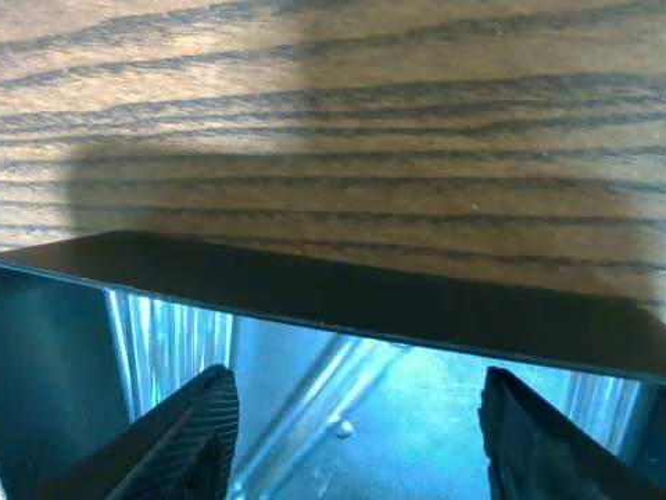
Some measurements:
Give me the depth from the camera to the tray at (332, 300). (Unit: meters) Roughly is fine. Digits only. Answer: 0.09
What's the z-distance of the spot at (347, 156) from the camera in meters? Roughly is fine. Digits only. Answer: 0.12
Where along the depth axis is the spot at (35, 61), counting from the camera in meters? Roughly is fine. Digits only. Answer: 0.14
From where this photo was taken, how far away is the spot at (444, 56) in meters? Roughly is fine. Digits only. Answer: 0.10
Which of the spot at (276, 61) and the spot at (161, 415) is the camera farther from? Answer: spot at (276, 61)
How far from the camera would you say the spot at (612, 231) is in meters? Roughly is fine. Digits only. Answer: 0.10
